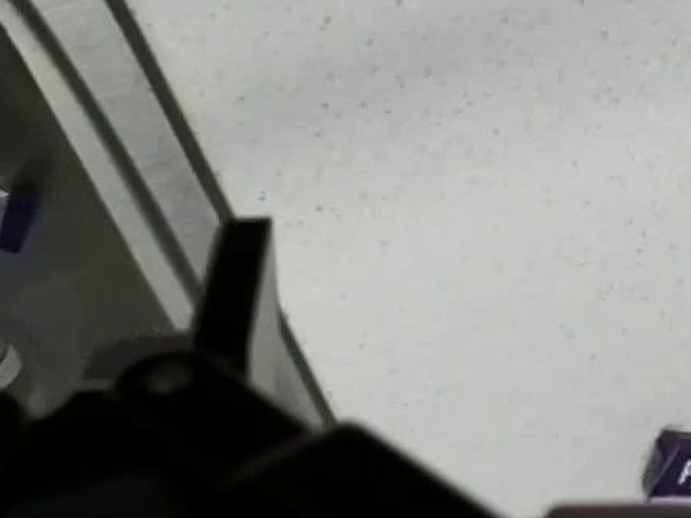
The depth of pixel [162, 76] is 48.3 cm.
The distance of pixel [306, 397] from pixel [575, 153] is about 18.4 cm.
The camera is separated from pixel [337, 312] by 57.0 cm.
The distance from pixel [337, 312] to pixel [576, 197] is 12.9 cm.
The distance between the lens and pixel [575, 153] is 53.6 cm.
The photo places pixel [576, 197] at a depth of 55.1 cm.
